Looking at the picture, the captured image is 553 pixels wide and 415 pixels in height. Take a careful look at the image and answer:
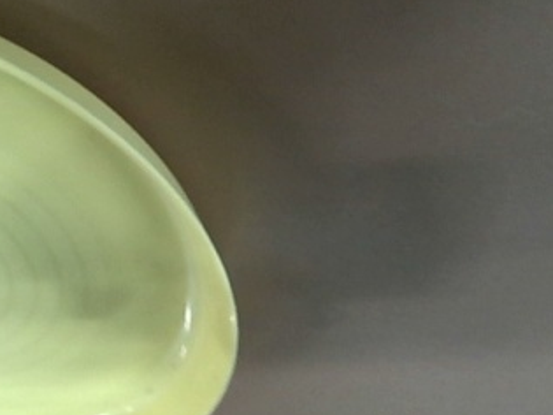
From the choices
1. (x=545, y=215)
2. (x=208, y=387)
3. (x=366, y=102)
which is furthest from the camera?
(x=208, y=387)

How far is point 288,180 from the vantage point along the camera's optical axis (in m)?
0.16

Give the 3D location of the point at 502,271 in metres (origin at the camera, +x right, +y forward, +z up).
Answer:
(0.060, 0.186, -0.017)

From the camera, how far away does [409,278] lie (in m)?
0.19

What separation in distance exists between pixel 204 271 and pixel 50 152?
4.8cm

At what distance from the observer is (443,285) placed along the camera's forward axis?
189 mm

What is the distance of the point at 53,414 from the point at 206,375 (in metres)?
0.07

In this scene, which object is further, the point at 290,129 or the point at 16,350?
the point at 16,350

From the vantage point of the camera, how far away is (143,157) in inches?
5.37

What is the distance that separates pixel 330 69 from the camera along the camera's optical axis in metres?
0.14

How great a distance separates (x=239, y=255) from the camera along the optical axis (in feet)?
0.59

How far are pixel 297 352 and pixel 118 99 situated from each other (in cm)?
10.1

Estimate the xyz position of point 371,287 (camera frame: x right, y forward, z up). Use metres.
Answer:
(0.025, 0.189, -0.022)

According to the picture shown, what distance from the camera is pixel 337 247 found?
0.18m

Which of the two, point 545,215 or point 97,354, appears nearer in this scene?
point 545,215

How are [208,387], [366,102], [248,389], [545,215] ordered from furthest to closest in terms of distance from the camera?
[248,389] > [208,387] > [545,215] > [366,102]

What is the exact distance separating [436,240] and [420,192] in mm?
17

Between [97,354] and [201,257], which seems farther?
[97,354]

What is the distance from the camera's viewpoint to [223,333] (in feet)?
0.58

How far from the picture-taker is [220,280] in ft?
0.53

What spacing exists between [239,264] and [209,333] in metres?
0.02

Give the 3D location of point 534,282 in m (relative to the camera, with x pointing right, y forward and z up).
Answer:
(0.069, 0.189, -0.020)
